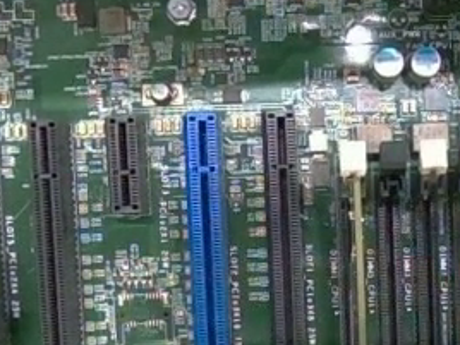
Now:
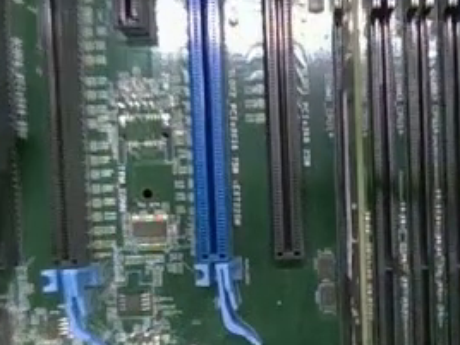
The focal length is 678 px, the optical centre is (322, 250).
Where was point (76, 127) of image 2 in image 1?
[72, 308]
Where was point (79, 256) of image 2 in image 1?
out of view
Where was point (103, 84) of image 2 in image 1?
[100, 263]
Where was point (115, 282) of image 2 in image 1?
out of view
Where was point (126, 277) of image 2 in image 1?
out of view
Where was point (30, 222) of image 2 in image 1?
out of view
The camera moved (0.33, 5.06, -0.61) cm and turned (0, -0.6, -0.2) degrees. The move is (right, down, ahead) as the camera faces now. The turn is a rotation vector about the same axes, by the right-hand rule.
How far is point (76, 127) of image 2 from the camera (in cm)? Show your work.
In image 1: (72, 308)
Lens distortion: small
Without the rotation = (72, 308) rotated by (0, 0.6, 0.2) degrees = (80, 307)
Parallax in y = 307 - 127 = 180 px
Pixels from centre = 307 - 250 = 57 px
Depth = (focal length * move down - pixels from centre * move ahead) / parallax = (678 * 5.06 - 57 * (-0.61)) / 180 = (3430.68 - (-34.77)) / 180 = 3465.45 / 180 = 19.3 cm
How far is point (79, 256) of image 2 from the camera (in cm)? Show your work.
In image 1: out of view, so can't triangulate
Depth ~ 18.9 cm
